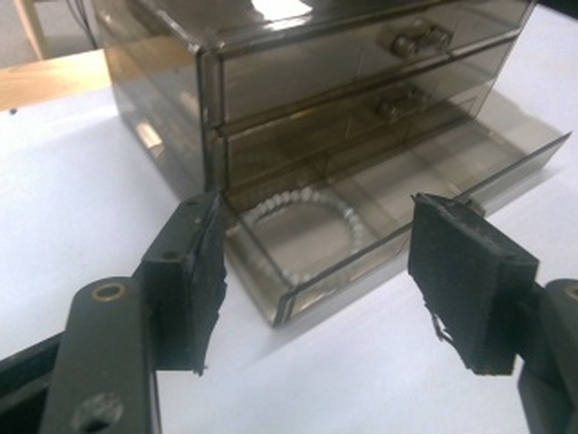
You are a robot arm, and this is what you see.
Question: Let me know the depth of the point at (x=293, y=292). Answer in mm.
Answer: 158 millimetres

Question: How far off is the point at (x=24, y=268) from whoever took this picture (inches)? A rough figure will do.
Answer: 7 inches

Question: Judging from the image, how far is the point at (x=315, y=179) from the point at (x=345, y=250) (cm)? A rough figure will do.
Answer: 5 centimetres

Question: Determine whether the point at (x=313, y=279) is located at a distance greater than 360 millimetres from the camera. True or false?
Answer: false

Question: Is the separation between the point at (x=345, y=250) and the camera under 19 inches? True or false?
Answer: true

